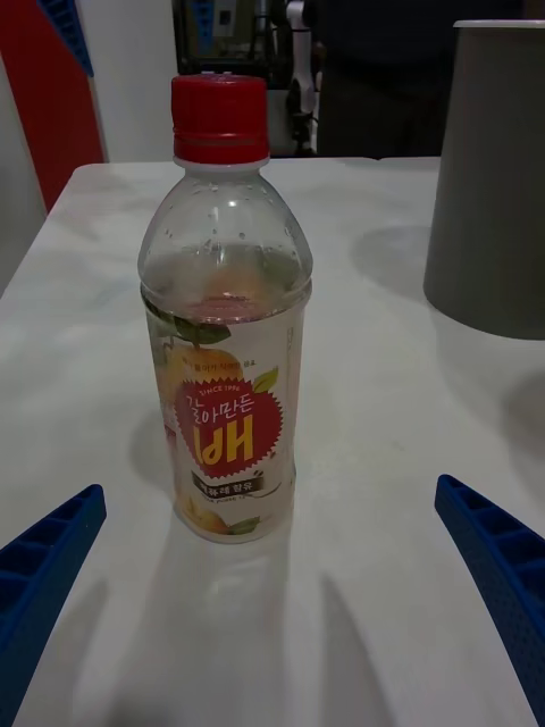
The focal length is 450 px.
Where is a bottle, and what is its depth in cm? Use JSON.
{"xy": [226, 281], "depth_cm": 14.9}
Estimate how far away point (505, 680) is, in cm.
19.1
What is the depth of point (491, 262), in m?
0.370
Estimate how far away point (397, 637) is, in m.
0.204
